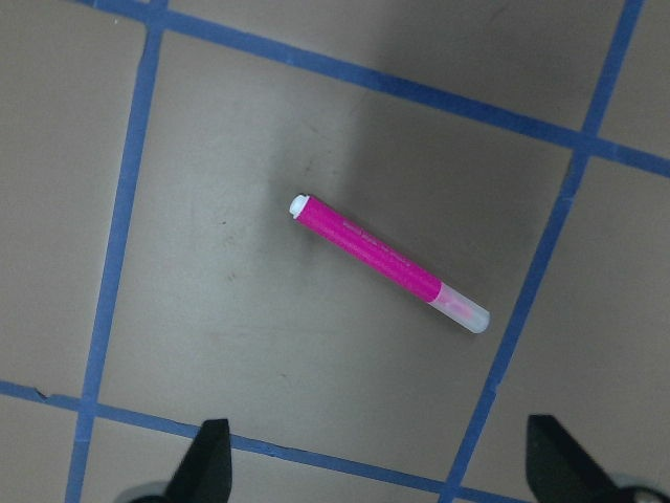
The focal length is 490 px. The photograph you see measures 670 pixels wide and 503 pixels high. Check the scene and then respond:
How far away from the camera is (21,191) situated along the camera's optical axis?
10.65 inches

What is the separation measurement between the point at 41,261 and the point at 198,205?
0.322 feet

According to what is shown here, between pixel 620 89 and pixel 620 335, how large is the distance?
0.149m

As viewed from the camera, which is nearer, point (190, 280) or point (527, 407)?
point (190, 280)

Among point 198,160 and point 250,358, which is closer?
point 198,160

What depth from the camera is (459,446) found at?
0.323 metres

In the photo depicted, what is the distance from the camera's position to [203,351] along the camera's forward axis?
0.982ft

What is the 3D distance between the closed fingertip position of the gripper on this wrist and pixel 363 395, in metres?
0.154

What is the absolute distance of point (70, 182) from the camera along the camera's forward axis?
27.0 centimetres

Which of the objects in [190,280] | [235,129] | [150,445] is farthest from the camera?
[150,445]

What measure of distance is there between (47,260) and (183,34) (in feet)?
0.493

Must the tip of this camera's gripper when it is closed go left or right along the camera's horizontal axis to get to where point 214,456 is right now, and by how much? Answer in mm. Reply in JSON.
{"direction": "left", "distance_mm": 45}

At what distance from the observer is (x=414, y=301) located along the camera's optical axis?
0.970ft

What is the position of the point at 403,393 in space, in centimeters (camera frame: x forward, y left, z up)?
(31.1, -4.2, -9.0)

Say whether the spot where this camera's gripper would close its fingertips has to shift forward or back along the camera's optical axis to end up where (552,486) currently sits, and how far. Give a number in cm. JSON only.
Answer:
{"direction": "back", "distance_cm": 3.2}

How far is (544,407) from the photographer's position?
317mm

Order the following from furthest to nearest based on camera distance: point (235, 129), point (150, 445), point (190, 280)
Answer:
point (150, 445), point (190, 280), point (235, 129)

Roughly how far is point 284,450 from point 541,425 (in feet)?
0.725

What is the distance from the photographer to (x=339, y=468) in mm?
324

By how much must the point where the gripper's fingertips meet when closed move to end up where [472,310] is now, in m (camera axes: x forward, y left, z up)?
(0.127, -0.067, 0.024)

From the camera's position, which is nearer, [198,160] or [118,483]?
[198,160]

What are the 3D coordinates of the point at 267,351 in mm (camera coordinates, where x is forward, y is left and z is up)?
(301, 44, -61)

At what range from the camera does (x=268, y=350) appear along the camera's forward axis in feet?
0.986

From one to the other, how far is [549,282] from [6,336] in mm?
330

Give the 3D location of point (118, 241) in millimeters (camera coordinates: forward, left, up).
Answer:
(280, 126, 7)

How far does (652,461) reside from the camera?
0.331 meters
